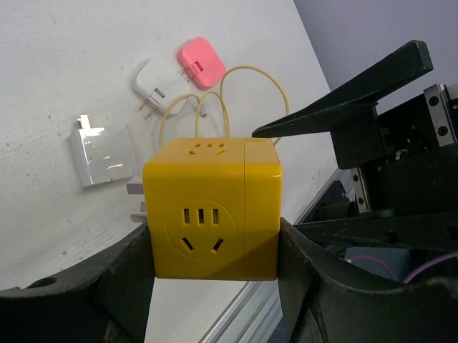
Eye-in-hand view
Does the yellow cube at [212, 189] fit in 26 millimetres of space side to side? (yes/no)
no
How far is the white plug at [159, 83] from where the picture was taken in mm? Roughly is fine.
342
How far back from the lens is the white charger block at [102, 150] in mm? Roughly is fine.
274
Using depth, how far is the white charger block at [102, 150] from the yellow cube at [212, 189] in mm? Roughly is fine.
202
